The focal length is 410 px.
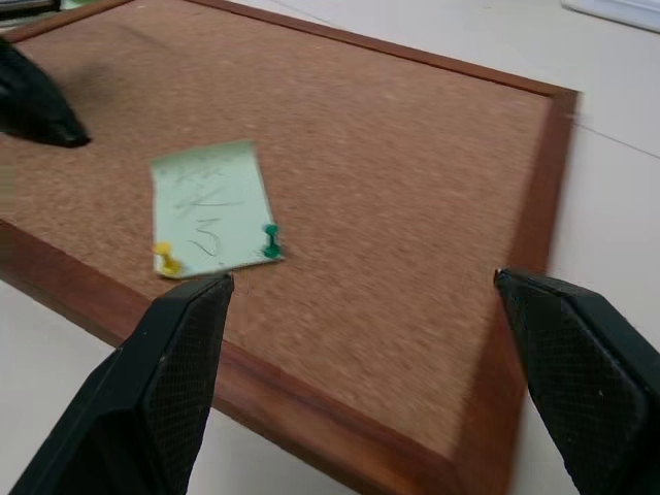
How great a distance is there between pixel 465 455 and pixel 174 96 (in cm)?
24.8

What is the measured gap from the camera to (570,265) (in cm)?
18.0

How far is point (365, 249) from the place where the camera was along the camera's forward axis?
0.176m

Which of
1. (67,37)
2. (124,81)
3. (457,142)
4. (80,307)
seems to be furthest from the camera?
(67,37)

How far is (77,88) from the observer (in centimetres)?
25.6

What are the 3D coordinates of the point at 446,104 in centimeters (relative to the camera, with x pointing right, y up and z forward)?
(8.0, 9.3, 26.5)

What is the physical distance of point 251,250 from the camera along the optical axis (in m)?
0.171

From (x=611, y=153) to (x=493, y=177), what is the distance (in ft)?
0.301

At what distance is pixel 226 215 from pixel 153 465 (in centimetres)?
13.6

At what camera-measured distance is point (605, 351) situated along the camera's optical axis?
0.065 m

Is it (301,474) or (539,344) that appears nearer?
(539,344)

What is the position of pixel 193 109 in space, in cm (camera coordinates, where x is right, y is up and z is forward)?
(-7.9, 8.3, 24.4)

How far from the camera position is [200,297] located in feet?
0.271

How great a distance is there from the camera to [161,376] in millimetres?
61

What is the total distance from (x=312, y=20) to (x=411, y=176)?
0.773 ft

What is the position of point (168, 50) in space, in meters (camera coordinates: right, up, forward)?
(-0.115, 0.145, 0.297)

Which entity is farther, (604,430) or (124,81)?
(124,81)

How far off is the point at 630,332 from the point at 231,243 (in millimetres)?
141

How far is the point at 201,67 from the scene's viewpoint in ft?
0.922

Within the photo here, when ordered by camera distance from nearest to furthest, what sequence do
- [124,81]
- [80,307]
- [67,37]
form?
[80,307] < [124,81] < [67,37]

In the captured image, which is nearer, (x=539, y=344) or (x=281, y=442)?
(x=539, y=344)

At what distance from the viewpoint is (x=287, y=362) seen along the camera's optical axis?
0.457 feet

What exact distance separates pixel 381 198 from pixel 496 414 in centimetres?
10.8
